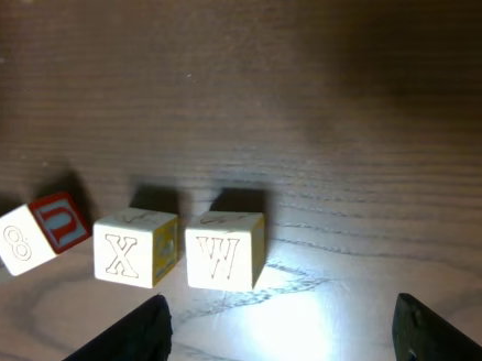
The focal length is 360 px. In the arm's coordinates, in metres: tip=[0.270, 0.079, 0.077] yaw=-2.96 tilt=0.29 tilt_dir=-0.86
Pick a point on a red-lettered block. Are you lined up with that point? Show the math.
Red-lettered block: pixel (41, 229)
Where the gripper would land: (302, 233)
Offset right in the image: about -0.126 m
Offset up in the image: about 0.004 m
Image right, in the arm's axes = (cos(yaw), sin(yaw)) = (cos(-2.96), sin(-2.96)) = (-0.984, -0.181)
Image up, in the arm's axes = (-sin(yaw), cos(yaw)) = (0.181, -0.984)
Move = offset right * image right + offset up * image up = -0.126 * (-0.984, -0.181) + 0.004 * (0.181, -0.984) = (0.125, 0.019) m
Goal = tip + move = (0.270, 0.079) + (0.125, 0.019) = (0.395, 0.098) m
Distance to move = sqrt(0.125^2 + 0.019^2) = 0.126 m
Lined up (within 0.02 m)? 0.126 >= 0.02, so no
